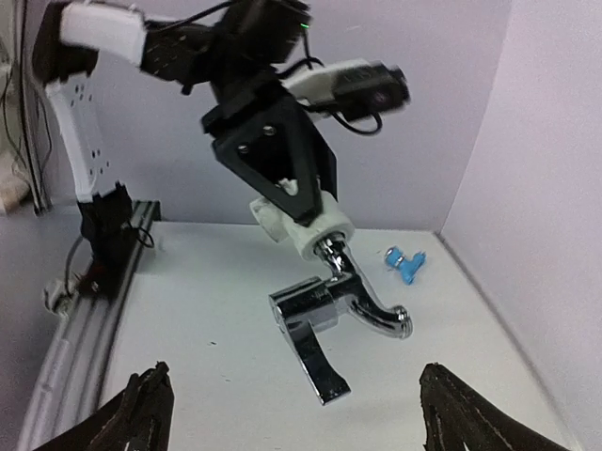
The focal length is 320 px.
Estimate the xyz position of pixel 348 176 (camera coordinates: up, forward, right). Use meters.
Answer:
(0.113, 0.722, 0.123)

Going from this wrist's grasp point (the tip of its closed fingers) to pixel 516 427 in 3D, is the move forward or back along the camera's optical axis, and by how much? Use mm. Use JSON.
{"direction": "back", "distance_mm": 39}

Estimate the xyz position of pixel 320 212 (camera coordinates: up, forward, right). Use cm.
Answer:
(0.8, 18.9, 1.5)

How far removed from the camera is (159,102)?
0.58m

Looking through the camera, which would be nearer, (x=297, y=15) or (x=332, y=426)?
(x=297, y=15)

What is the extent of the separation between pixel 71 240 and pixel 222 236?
333 mm

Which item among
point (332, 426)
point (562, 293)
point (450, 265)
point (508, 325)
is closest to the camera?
point (332, 426)

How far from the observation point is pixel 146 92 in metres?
0.56

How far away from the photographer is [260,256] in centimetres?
64.3

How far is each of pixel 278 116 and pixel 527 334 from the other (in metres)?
0.65

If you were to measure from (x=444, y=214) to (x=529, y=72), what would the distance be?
44.0 centimetres

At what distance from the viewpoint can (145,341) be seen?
1.414 ft

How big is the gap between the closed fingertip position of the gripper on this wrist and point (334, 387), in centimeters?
6.6

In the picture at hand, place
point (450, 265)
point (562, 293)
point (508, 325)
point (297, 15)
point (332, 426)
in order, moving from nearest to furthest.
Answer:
point (297, 15) < point (332, 426) < point (562, 293) < point (508, 325) < point (450, 265)

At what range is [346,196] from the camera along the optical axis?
0.75m

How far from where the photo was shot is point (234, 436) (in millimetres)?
337

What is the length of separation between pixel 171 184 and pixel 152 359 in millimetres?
398

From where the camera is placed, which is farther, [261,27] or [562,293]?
[562,293]

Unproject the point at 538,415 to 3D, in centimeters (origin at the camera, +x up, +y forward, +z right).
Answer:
(-31.7, 36.8, 40.7)

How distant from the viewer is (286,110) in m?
0.20

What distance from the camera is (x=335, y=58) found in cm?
57.5

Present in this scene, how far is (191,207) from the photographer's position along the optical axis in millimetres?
716

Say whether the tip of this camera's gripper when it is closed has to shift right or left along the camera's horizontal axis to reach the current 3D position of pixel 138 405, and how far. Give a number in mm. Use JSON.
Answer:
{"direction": "left", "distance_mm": 45}

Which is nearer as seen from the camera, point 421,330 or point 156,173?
point 421,330

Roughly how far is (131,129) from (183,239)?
260 millimetres

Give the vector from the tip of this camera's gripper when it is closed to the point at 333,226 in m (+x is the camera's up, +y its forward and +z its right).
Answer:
(0.051, 0.091, 0.020)

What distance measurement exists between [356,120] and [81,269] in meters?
0.55
